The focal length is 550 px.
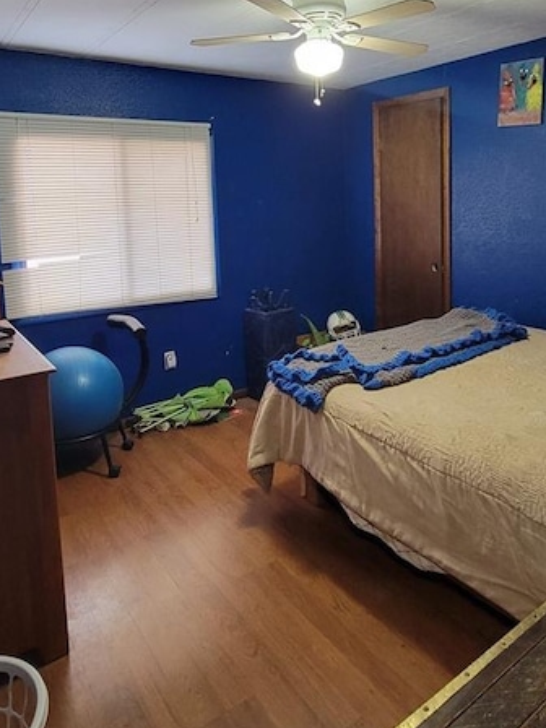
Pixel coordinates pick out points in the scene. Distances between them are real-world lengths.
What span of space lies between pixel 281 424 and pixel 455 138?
2.37 meters

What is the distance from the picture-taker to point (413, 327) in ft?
10.8

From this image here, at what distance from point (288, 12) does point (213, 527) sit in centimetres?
224

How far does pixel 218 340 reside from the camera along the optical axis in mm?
4217

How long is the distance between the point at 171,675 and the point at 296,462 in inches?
36.7

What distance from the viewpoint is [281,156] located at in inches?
162

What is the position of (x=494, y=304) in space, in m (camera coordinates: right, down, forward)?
(1.52, -0.42, 3.66)

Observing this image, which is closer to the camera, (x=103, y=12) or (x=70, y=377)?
(x=103, y=12)

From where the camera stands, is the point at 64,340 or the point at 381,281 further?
the point at 381,281

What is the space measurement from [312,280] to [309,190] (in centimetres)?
75

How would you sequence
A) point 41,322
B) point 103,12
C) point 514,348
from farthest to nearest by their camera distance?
point 41,322 > point 514,348 > point 103,12

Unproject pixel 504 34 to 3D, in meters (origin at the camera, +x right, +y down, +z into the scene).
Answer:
(1.35, -1.91, 2.80)

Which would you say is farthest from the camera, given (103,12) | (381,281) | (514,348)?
(381,281)

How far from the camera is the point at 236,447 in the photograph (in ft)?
11.6

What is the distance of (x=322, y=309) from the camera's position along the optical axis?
470 centimetres

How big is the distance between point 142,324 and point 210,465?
1.06m

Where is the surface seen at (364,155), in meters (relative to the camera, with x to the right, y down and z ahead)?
(0.77, -1.74, 4.28)

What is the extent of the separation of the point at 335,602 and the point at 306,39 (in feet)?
7.66

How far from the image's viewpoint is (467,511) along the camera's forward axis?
6.10 feet

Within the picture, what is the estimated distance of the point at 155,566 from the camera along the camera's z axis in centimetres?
252

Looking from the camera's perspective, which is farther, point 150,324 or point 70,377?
point 150,324

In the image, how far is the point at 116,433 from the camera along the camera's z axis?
12.6ft

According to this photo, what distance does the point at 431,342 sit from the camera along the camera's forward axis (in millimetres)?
2979
